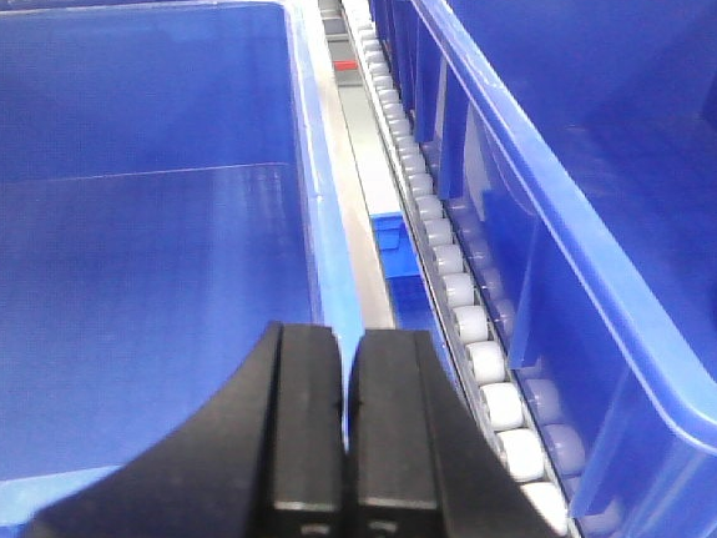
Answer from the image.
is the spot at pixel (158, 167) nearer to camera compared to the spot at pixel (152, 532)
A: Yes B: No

B: No

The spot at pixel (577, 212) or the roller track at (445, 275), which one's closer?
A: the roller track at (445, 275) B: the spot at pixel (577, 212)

B: the spot at pixel (577, 212)

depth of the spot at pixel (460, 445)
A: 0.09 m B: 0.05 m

A: 0.09 m

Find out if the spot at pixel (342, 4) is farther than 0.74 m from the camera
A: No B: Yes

B: Yes

